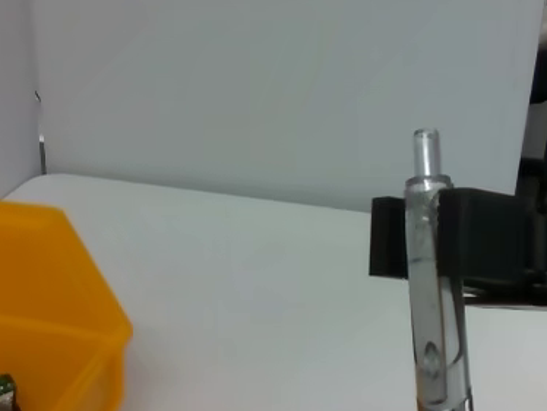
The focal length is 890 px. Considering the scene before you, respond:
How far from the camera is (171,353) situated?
0.530 meters

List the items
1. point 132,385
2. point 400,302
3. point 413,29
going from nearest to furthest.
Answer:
point 132,385
point 400,302
point 413,29

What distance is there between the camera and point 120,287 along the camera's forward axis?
23.62 inches

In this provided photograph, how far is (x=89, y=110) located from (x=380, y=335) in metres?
0.339

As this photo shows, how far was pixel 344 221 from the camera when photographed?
70.7 centimetres

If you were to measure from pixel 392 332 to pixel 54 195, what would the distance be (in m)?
0.324

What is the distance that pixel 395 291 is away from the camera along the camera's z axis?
0.607m

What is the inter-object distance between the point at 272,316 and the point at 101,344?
0.168 m

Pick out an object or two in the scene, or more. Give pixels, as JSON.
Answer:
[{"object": "pen", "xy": [436, 345]}]

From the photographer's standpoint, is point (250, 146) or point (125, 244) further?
point (250, 146)

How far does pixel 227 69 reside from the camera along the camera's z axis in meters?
0.714

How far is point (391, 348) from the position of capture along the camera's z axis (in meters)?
0.543

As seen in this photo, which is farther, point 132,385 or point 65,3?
point 65,3

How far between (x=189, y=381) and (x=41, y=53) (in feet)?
1.175

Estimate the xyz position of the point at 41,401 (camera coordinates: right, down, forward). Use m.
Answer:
(-0.115, 0.098, 0.444)

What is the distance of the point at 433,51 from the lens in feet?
2.223

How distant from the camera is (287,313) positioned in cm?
57.7

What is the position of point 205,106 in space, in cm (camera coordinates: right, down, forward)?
(-5.6, -8.2, 73.2)
